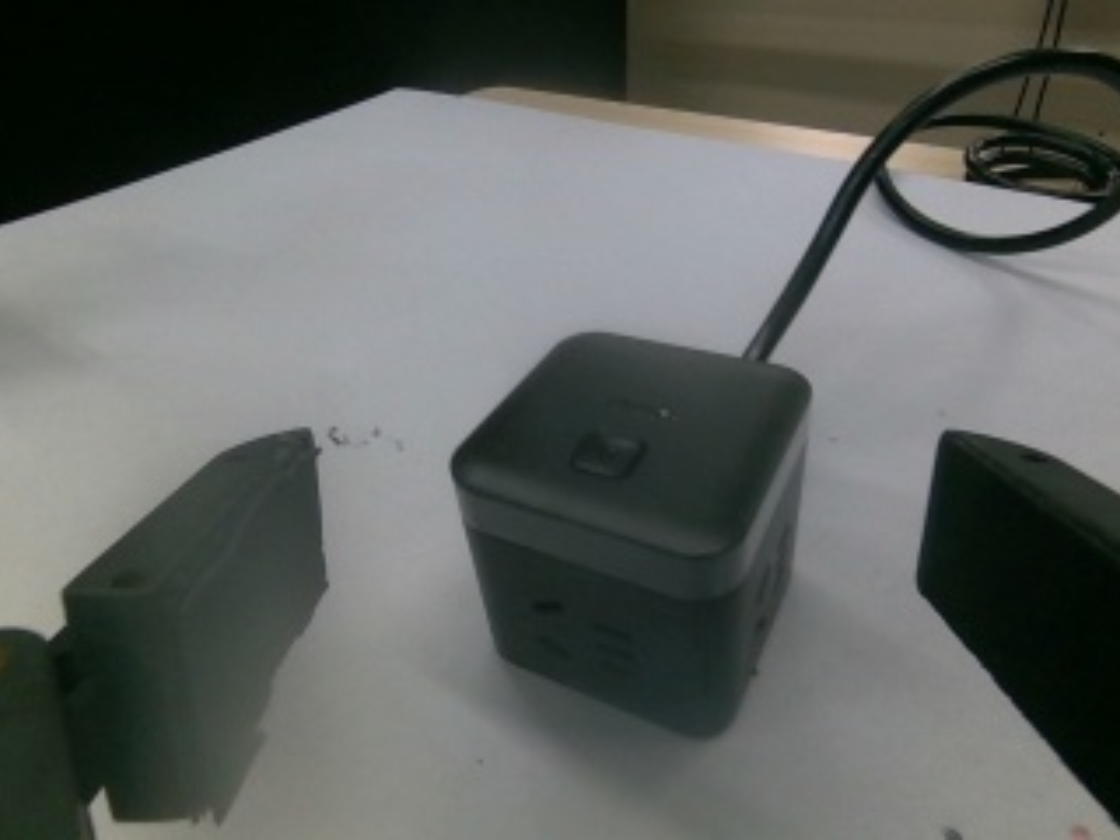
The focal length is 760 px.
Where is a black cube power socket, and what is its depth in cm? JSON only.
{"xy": [635, 509], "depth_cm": 13.3}
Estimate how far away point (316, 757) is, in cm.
16.5
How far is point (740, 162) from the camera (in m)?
0.40
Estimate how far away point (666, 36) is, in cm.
156.4
